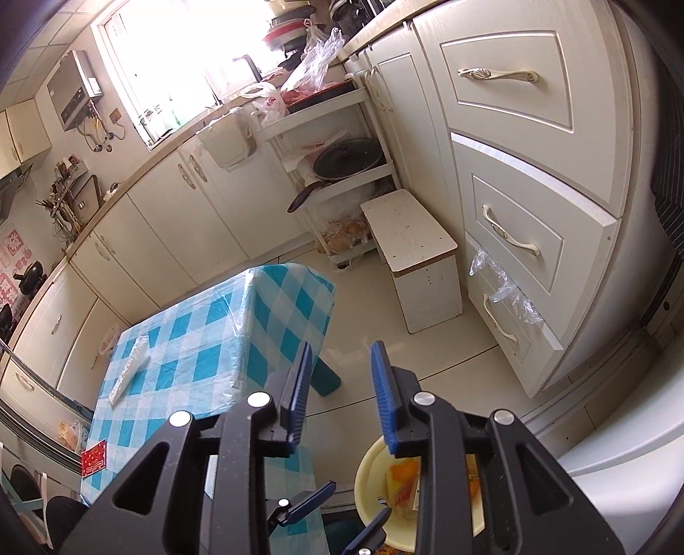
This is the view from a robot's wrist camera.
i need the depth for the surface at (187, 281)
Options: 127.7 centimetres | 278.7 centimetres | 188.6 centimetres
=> 127.7 centimetres
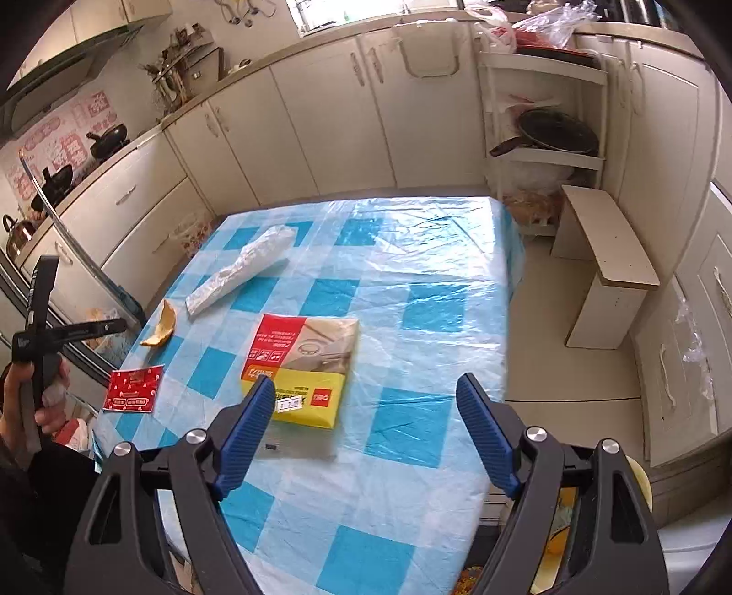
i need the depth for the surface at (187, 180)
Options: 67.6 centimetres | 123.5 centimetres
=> 123.5 centimetres
